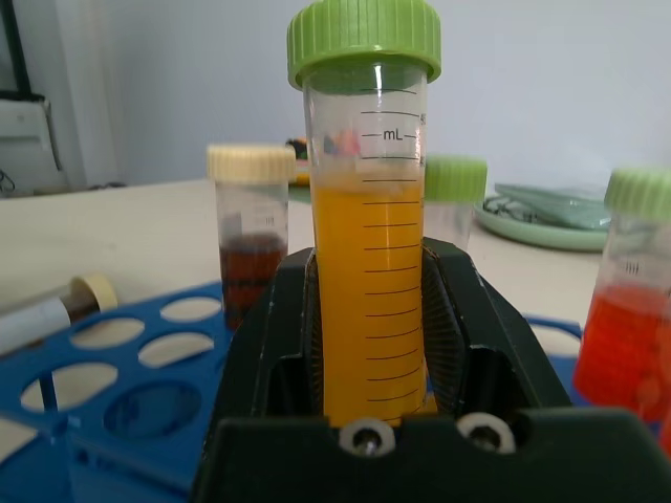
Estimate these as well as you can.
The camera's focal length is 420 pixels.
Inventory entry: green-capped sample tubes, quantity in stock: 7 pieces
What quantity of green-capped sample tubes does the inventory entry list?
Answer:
7 pieces
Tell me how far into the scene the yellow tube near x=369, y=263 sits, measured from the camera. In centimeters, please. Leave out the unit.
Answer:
8.9
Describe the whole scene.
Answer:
A black gripper holds a clear, green-capped tube of orange liquid above a pale table. Around it are a blue rack with round holes and other capped tubes, some with red liquid and one with dark brown liquid. A pale green dish sits in the background in front of a plain light wall.
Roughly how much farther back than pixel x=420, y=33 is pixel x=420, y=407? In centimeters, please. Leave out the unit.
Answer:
2.3
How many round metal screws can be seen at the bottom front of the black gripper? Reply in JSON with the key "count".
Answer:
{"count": 2}
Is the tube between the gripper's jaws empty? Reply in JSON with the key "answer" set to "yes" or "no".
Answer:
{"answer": "no"}
